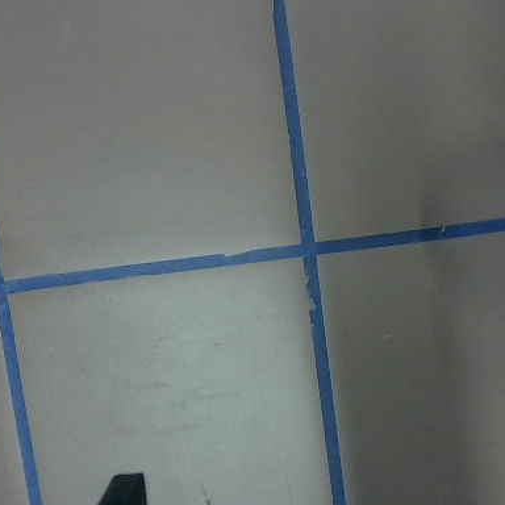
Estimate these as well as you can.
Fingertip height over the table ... 12.1 inches
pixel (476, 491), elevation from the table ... 0.0 inches
